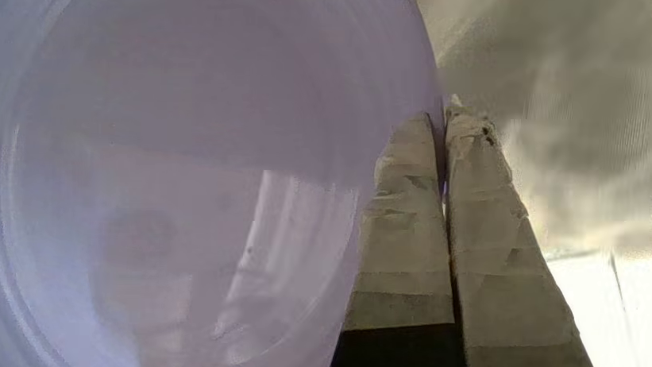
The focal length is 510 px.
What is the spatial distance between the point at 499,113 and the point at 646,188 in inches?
2.40

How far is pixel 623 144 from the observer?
17.4 centimetres

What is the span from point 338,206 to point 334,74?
0.043 metres

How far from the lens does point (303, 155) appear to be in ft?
0.580

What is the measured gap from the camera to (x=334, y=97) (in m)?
0.167

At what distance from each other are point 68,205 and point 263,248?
0.079 m

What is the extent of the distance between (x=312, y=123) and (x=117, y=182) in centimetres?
8.1

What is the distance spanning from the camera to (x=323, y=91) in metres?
0.169

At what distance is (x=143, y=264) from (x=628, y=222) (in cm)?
18.5

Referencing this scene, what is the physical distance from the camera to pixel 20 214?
20.9 cm

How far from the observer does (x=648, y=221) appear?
0.181m

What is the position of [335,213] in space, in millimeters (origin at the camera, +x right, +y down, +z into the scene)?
(4, 10, 172)

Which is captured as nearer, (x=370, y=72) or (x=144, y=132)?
(x=370, y=72)

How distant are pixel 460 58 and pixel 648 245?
10.6 centimetres

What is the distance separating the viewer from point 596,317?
1.967ft

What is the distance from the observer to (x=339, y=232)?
171mm

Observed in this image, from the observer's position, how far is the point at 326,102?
170 millimetres

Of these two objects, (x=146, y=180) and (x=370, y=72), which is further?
(x=146, y=180)

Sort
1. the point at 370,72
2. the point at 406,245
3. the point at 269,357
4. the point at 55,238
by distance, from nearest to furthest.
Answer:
the point at 406,245 < the point at 370,72 < the point at 269,357 < the point at 55,238

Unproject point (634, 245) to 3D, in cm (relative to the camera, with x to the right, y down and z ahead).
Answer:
(12.5, 2.6, 19.4)

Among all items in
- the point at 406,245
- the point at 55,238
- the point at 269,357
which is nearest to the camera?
the point at 406,245

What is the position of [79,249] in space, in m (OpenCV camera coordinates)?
(-0.091, 0.024, 0.207)
